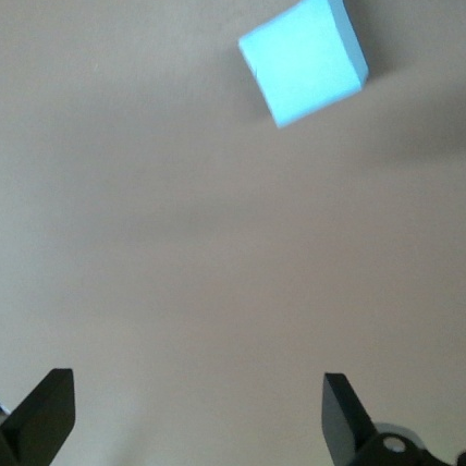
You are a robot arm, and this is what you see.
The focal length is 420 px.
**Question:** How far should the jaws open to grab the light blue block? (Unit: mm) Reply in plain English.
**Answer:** Edge to edge, the light blue block spans 73 mm.

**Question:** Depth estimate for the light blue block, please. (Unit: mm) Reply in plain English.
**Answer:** The z-distance from the camera to the light blue block is 265 mm.

